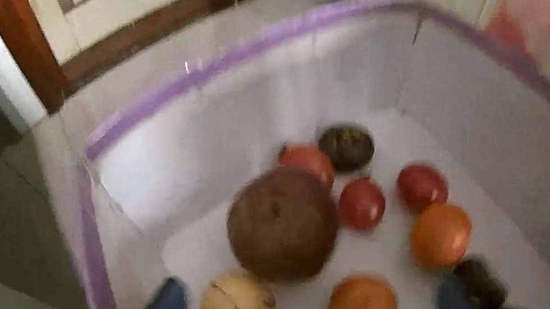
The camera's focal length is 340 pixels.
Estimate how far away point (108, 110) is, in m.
0.881
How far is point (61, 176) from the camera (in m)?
0.764
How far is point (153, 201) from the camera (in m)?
0.187
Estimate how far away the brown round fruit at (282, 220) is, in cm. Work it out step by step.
Physical size ≈ 5.7 cm
Edges: (282, 167), (282, 281)
Size in the image = 281 - 167 = 114 px
Distance from the camera = focal length · physical size / size in the image = 340 · 5.7 / 114 = 17.0 cm
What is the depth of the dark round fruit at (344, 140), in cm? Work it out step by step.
Physical size ≈ 3.8 cm
Edges: (332, 125), (363, 166)
Size in the image = √((363 - 332)² + (166 - 125)²) = 51 px
Distance from the camera = focal length · physical size / size in the image = 340 · 3.8 / 51 = 25.3 cm
